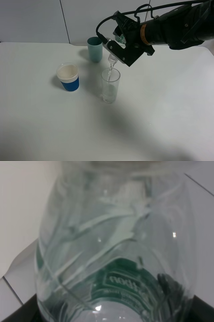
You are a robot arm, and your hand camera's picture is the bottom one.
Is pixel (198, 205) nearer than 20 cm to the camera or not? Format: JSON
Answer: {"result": false}
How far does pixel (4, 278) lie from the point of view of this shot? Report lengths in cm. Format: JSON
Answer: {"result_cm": 33.0}
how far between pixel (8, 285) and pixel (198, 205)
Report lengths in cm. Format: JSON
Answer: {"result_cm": 36.7}
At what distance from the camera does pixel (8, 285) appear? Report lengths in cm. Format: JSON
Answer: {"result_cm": 35.2}
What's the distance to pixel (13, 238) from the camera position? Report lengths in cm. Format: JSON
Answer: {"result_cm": 28.3}
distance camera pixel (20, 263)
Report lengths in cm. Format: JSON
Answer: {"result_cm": 33.4}
